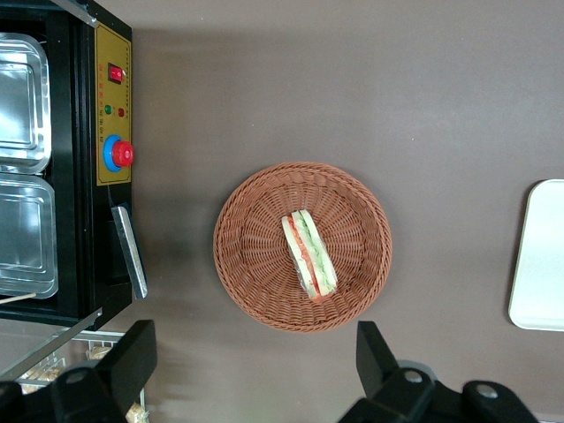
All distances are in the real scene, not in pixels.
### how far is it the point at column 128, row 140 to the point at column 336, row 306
46.0 cm

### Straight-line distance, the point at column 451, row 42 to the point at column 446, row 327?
48.4 cm

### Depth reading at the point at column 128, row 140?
59.0 cm

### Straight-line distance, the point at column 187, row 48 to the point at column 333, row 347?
59.6 cm

